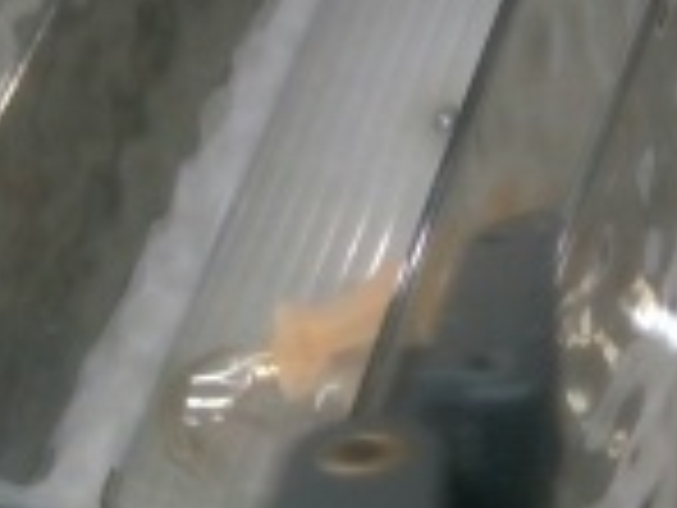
Distance from camera: which is greater, pixel (235,70) or pixel (628,496)?

Pixel (235,70)

Measure how far pixel (121,66) and pixel (34,235) are from each other. Use centimeters.

~5.1 cm

Compute the depth of pixel (34,235) in camera coordinates. Use centimeters.

~28.2 cm

At what distance from the camera does pixel (354,102) appear? Use centimeters.

~30.2 cm

How far does the camera sit from pixel (38,139)? Use centimeters.

~28.0 cm

So how far is pixel (354,359) from pixel (354,102)? Use centimeters.

~8.2 cm

What is the distance between the camera and pixel (354,359)? Use centimeters.

~26.2 cm

